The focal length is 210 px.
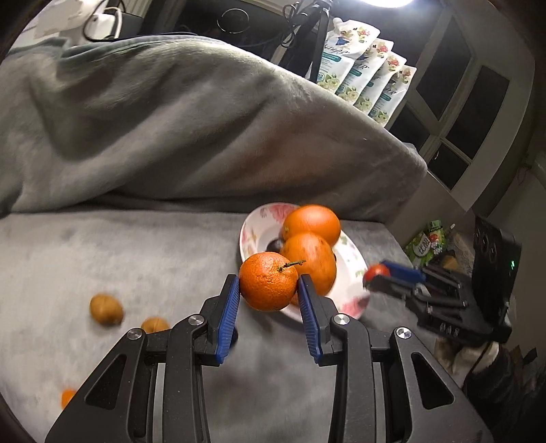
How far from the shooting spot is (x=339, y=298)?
236mm

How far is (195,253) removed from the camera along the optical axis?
214 mm

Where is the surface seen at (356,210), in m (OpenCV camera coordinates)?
(0.174, -0.032, 0.392)

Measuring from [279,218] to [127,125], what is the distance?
22.0 cm

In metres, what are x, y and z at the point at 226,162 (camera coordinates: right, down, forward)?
(-0.046, -0.070, 0.220)

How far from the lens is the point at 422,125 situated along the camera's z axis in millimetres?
1257

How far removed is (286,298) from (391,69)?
568mm

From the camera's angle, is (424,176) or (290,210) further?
(424,176)

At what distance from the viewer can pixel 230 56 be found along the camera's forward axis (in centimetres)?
15.1

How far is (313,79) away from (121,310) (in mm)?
377

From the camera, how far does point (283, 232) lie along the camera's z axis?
0.847 ft

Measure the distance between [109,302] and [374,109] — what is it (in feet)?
2.08

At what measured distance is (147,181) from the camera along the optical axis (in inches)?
8.12

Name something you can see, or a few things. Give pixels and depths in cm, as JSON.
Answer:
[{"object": "mandarin", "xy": [269, 285], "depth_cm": 11.0}]

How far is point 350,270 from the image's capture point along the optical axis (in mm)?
270

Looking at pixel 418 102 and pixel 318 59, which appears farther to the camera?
pixel 418 102

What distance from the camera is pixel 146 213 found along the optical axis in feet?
0.72

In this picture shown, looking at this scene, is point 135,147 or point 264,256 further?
point 135,147
